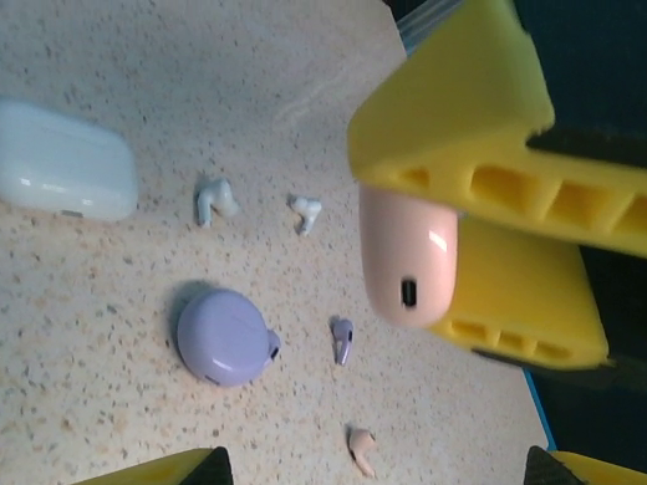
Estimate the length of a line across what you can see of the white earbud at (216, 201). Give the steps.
Physical size ~ 2.1 cm
Opposite edges: (198, 210), (232, 194)
Size in pixels = sqrt((232 - 198)**2 + (210 - 194)**2) = 38 px
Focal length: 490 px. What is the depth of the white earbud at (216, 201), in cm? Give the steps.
Distance = focal length * physical size / size in pixels = 490 * 2.1 / 38 = 27.1 cm
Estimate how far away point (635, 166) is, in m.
0.068
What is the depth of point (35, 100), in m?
0.211
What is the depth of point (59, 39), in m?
0.231
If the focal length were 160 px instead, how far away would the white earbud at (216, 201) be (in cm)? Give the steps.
Distance = focal length * physical size / size in pixels = 160 * 2.1 / 38 = 8.8 cm
